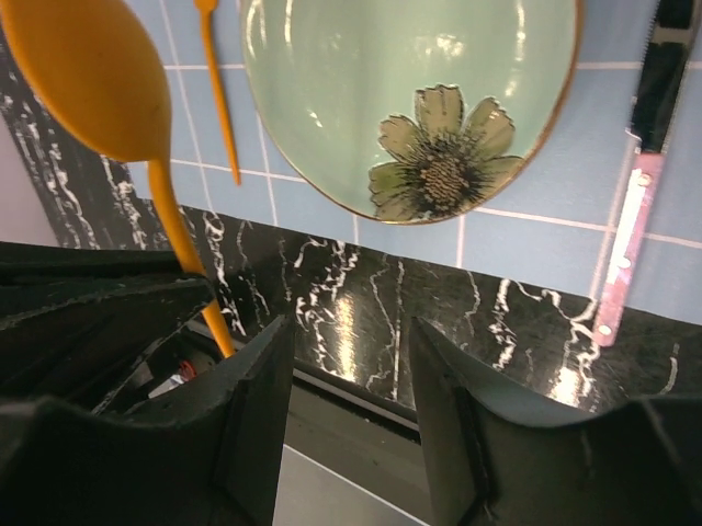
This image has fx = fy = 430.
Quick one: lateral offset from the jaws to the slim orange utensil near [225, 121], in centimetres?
10.1 centimetres left
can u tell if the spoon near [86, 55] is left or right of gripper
Left
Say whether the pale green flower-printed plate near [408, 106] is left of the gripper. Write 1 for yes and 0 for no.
0
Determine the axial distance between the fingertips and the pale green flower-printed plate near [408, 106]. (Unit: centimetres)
~15.5 centimetres
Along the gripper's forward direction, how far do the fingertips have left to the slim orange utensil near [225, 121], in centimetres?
~22.9 centimetres
